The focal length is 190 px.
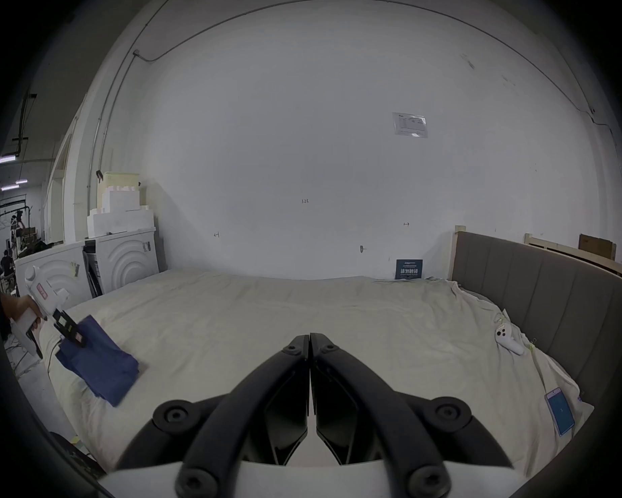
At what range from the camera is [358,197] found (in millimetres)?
1067

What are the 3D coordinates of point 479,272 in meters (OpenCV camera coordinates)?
(0.793, 0.104, 0.667)

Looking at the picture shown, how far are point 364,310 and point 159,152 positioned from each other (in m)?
1.976

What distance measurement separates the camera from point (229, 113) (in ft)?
3.508

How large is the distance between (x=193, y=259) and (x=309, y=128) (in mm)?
1262

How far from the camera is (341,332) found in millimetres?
567

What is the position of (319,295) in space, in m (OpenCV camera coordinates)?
(0.037, 0.214, 0.866)

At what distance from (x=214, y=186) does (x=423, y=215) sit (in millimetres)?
1383

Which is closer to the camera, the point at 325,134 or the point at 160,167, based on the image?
the point at 325,134

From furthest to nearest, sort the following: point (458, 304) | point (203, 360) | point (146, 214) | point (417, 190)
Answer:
point (146, 214), point (417, 190), point (458, 304), point (203, 360)

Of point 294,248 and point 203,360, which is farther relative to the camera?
point 294,248

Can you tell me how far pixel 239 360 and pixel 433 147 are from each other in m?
1.429

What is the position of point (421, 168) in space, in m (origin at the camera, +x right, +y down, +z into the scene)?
(0.671, -0.494, 0.972)

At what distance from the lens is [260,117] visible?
1.050m

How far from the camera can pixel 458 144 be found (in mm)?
890

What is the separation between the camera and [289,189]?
111.5 cm

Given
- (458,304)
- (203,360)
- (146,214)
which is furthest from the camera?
(146,214)

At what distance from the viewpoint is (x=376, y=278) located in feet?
3.695

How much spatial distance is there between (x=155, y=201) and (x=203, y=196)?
609 millimetres

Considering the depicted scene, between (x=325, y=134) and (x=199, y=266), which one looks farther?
(x=199, y=266)

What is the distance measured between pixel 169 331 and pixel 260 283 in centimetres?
58.5

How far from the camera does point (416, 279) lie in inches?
40.14

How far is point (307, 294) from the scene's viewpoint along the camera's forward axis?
879 mm
